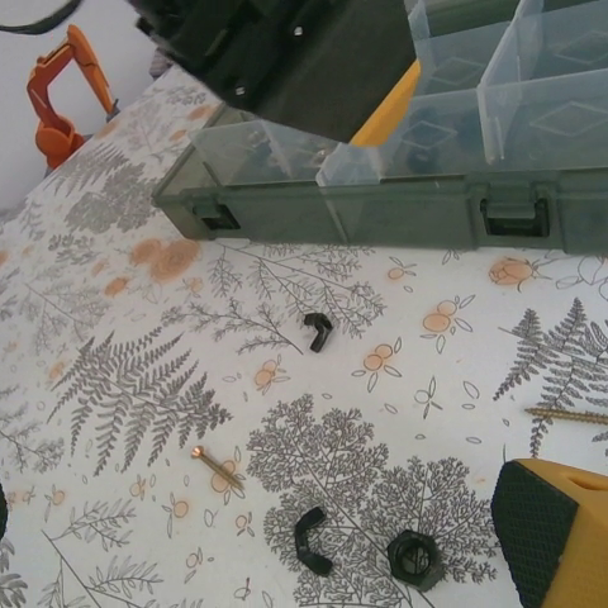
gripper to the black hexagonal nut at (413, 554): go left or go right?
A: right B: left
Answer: A
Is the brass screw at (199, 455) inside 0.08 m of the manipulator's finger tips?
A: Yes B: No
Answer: B
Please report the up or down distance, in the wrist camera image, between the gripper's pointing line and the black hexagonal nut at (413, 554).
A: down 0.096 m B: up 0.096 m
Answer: A
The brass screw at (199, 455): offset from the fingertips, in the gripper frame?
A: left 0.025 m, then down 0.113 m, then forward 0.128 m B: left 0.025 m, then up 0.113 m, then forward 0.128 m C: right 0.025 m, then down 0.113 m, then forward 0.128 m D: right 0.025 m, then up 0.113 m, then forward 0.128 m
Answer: A
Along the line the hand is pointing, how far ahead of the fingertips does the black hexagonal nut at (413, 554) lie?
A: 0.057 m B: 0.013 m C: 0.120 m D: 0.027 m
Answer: A
